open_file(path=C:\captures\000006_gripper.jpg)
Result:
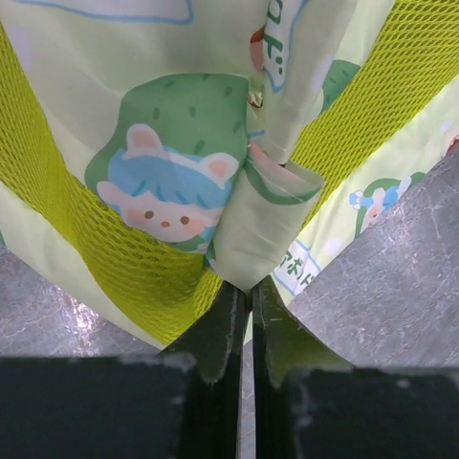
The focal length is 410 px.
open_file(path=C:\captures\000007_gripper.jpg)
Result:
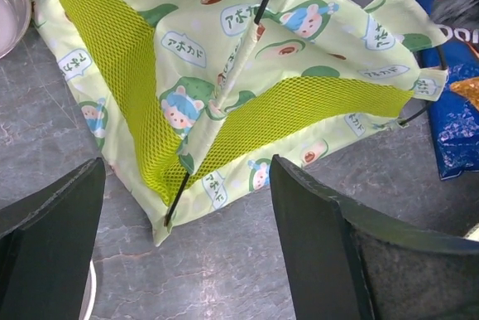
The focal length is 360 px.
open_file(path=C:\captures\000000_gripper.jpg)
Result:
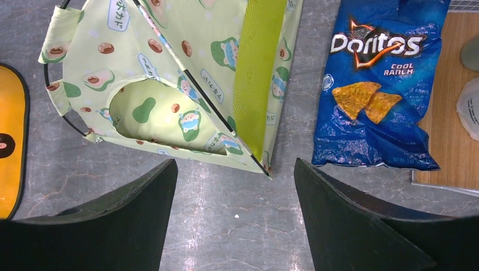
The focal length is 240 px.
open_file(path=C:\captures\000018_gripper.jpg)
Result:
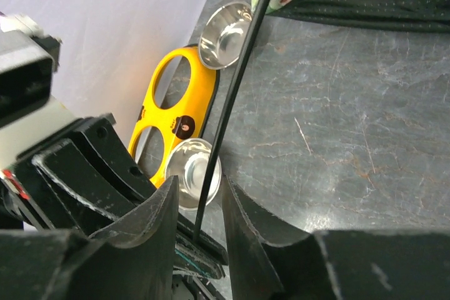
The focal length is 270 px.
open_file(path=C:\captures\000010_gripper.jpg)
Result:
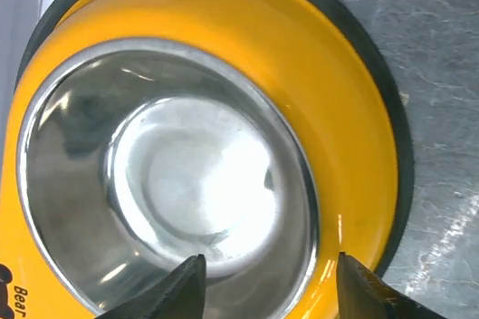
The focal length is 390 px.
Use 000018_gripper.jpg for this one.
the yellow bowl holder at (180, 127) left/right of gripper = Left
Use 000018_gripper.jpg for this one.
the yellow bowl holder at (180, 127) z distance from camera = 56.2 centimeters
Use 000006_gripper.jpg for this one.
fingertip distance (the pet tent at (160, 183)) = 5.8 centimeters
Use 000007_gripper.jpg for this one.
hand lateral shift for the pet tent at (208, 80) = Right: 1.5 centimeters
